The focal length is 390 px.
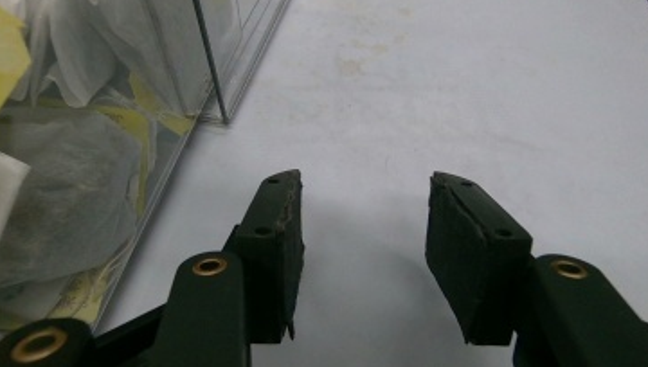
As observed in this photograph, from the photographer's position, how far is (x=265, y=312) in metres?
0.074

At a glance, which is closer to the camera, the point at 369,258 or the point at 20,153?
the point at 20,153

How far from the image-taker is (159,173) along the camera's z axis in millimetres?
119

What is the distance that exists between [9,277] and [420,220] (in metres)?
0.103

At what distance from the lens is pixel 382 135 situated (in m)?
0.142

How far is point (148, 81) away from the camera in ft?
0.353

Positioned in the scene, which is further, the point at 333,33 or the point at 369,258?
the point at 333,33

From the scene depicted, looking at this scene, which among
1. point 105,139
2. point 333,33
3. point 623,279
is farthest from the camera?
point 333,33

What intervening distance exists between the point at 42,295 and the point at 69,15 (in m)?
0.061

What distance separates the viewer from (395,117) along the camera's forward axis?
148 millimetres

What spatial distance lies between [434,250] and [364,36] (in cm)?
11.5

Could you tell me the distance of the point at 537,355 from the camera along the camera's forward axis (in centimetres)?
6.4

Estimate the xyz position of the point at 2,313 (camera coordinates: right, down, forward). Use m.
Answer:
(-0.065, 0.026, 0.079)

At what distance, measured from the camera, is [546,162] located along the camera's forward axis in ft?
0.452

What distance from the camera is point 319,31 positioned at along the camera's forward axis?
0.177m

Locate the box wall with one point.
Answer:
[215,56]

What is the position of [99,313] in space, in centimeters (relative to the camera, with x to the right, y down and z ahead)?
(-5.8, 3.4, 10.1)

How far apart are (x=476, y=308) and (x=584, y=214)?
0.259 ft
